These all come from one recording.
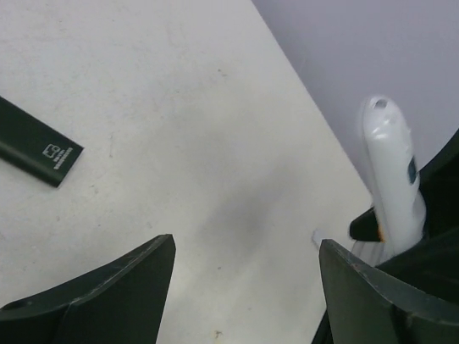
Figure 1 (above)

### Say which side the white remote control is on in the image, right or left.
right

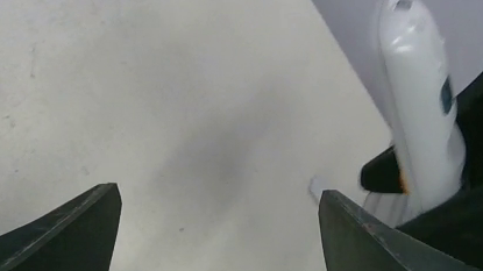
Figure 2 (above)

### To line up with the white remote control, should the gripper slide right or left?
right

